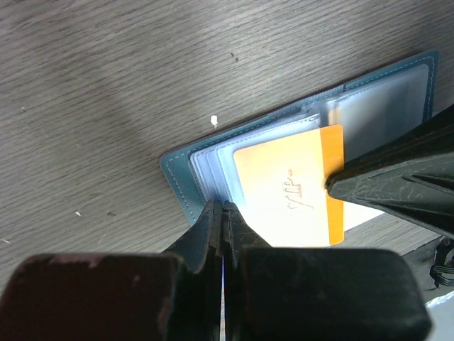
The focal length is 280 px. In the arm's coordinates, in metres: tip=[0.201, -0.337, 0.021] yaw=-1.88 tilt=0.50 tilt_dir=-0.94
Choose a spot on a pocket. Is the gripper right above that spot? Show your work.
Pocket: pixel (228, 162)
Going straight down, the gripper lands at: (217, 199)
Error right in the picture ≈ 0.004 m
Error up in the picture ≈ 0.024 m
Picture right, in the arm's axes = (cos(yaw), sin(yaw)) = (cos(-1.88), sin(-1.88)) = (-0.304, -0.953)
Picture up, in the arm's axes = (-sin(yaw), cos(yaw)) = (0.953, -0.304)
Move = error right × picture right + error up × picture up = 0.004 × (-0.304, -0.953) + 0.024 × (0.953, -0.304) = (0.022, -0.011) m
New position = tip + move = (0.201, -0.337) + (0.022, -0.011) = (0.223, -0.348) m
Distance to move = √(0.022² + (-0.011)²) = 0.025 m
Lined up (within 0.02 m)? 0.025 ≥ 0.02, so no
